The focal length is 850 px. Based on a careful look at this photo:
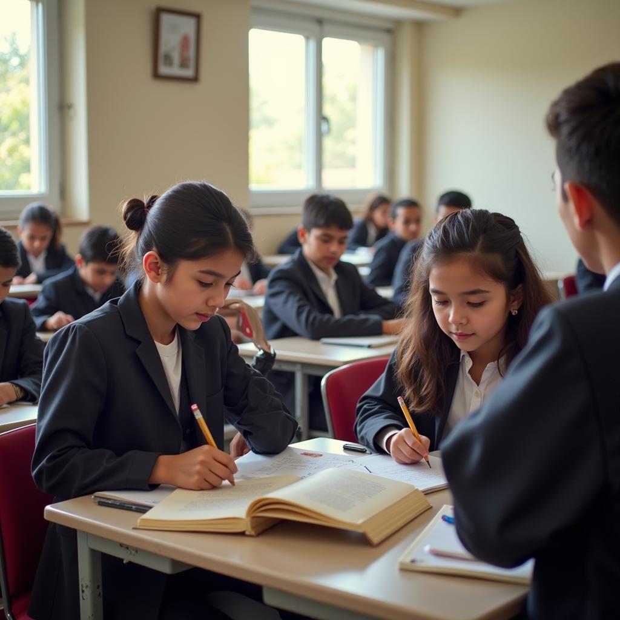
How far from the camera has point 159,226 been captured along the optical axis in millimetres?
1747

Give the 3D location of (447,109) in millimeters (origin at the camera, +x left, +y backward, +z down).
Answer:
(-1339, -8336, -1959)

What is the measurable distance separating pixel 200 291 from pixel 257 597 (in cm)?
61

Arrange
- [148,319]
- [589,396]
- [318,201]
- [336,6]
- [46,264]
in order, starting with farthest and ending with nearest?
[336,6] > [46,264] > [318,201] > [148,319] > [589,396]

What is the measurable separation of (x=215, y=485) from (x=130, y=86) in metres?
4.90

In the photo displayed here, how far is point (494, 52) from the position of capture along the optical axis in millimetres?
7980

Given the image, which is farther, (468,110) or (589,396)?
(468,110)

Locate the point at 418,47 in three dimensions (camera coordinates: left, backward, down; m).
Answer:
(-1.07, -8.44, -2.59)

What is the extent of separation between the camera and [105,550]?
1.43 m

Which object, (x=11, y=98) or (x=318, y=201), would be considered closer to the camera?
(x=318, y=201)

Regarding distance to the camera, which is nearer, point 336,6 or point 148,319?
point 148,319

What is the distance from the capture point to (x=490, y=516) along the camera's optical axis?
103cm

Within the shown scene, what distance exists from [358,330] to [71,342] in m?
2.10

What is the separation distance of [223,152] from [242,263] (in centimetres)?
496

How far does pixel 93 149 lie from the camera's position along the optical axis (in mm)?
5758

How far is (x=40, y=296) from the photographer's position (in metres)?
4.09

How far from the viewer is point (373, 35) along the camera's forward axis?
8125mm

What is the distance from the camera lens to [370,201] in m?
7.68

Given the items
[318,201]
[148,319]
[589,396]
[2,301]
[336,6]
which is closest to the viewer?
[589,396]

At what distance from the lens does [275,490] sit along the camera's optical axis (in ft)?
4.93

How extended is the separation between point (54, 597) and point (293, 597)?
0.63 m

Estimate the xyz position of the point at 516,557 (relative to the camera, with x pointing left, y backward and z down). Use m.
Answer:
(-0.25, -1.04, 0.30)

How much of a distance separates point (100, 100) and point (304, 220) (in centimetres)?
253
